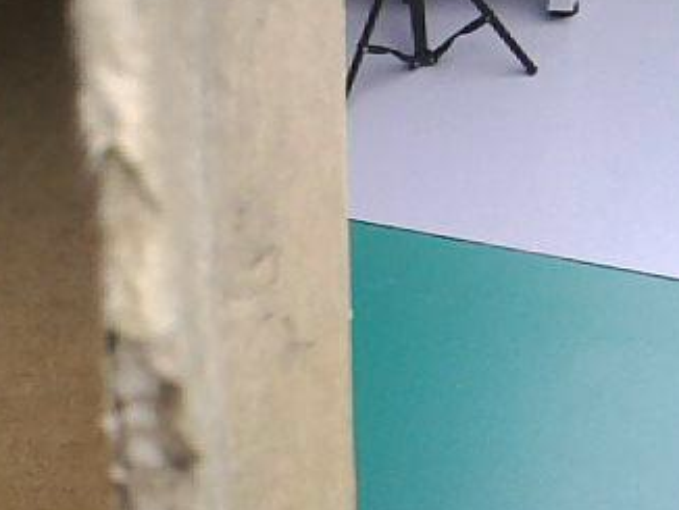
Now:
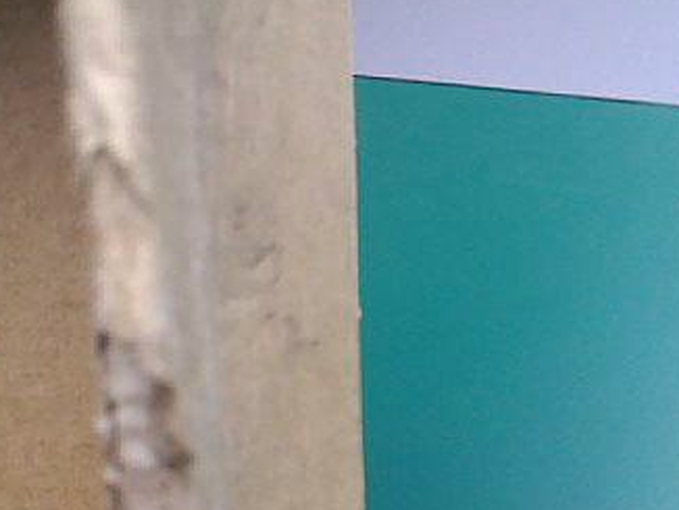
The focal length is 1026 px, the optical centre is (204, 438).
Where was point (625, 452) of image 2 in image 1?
[470, 484]
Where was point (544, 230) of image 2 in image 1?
[411, 329]
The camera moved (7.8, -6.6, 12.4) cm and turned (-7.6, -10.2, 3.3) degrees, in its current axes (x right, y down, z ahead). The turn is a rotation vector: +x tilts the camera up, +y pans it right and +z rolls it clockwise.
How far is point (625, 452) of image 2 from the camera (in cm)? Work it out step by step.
In image 1: (470, 484)
Lens distortion: small
Corrected for the turn = (470, 484) rotated by (7.6, 10.2, -3.3) degrees = (677, 324)
Disparity in y = 324 - 452 = -128 px
Pixels from centre = 324 - 438 = -114 px
Depth = (focal length × move down - pixels from centre × move ahead) / disparity = (1026 × (-6.6) - (-114) × 12.4) / (-128) = (-6771.6 - (-1413.6)) / (-128) = -5358 / (-128) = 41.9 cm
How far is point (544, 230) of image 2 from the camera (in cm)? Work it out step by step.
In image 1: (411, 329)
Lens distortion: small
Corrected for the turn = (411, 329) rotated by (7.6, 10.2, -3.3) degrees = (607, 160)
Disparity in y = 160 - 230 = -70 px
Pixels from centre = 160 - 438 = -278 px
Depth = (focal length × move down - pixels from centre × move ahead) / disparity = (1026 × (-6.6) - (-278) × 12.4) / (-70) = (-6771.6 - (-3447.2)) / (-70) = -3324.4 / (-70) = 47.5 cm
